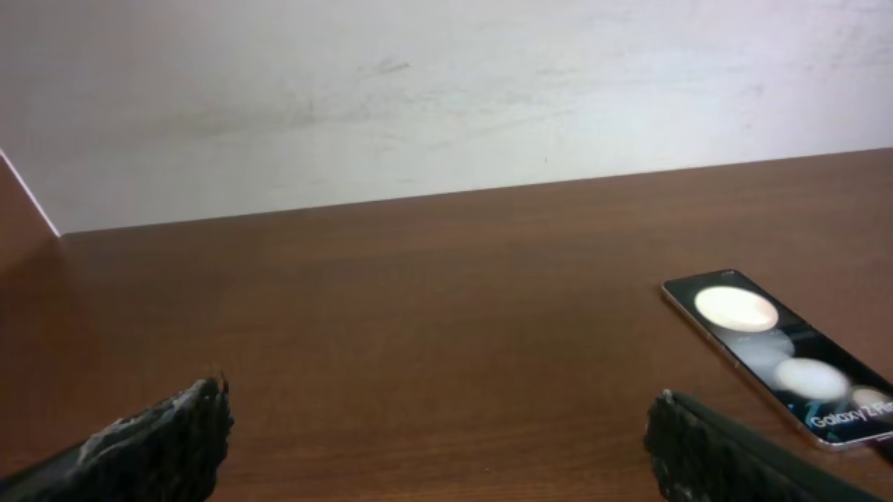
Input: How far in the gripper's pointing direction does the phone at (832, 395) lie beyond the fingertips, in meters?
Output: Roughly 0.141 m.
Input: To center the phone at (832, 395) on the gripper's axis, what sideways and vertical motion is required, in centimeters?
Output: Right: 24.0 cm, down: 13.1 cm.
